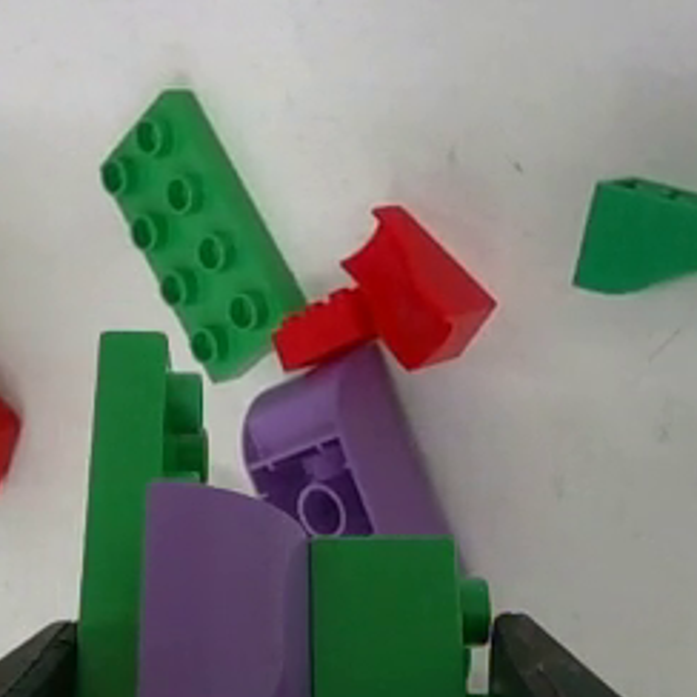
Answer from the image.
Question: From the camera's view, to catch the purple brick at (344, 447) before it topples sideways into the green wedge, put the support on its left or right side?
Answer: Right

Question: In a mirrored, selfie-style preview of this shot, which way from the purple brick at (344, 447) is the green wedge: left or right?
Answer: Left

